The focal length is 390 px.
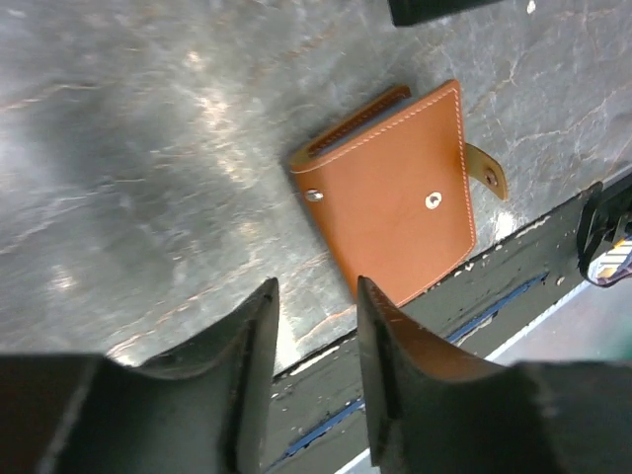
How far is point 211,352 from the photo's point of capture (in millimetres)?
80

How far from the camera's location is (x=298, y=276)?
194mm

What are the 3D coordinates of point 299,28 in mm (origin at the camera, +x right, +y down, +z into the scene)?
(-8, -80, 146)

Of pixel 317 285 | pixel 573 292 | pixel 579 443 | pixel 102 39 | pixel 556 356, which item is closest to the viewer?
pixel 579 443

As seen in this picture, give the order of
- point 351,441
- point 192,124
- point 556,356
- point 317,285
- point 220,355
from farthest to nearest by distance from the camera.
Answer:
point 556,356 → point 351,441 → point 317,285 → point 192,124 → point 220,355

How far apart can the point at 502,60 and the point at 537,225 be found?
0.149 metres

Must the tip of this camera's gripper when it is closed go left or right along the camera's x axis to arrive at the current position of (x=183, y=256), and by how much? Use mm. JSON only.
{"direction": "left", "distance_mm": 54}

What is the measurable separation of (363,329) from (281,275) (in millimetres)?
81

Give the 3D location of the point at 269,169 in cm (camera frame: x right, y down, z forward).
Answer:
(-2.2, -2.9, 16.2)

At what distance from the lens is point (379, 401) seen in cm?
8.3

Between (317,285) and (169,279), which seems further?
(317,285)

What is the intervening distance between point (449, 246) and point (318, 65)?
4.79 inches

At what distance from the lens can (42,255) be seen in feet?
0.424

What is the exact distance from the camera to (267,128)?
0.155m

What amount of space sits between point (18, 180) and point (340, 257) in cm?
12.9

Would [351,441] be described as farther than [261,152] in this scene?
Yes

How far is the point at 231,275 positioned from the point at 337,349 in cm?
9.2

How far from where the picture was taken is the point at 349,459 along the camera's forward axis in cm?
28.3

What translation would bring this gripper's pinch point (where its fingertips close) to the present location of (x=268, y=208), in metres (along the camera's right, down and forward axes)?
(-0.021, -0.032, 0.020)

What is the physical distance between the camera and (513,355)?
0.379 metres

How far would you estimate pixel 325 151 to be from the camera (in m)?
0.162

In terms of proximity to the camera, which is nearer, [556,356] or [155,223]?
[155,223]

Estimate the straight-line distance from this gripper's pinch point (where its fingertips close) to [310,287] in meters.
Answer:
0.053

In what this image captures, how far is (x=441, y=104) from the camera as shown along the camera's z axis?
0.174 m

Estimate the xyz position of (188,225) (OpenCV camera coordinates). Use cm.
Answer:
(-5.3, -0.5, 15.3)

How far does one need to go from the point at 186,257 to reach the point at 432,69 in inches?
5.71

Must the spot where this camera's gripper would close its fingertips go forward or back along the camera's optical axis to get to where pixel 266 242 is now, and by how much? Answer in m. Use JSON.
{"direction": "forward", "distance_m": 0.026}
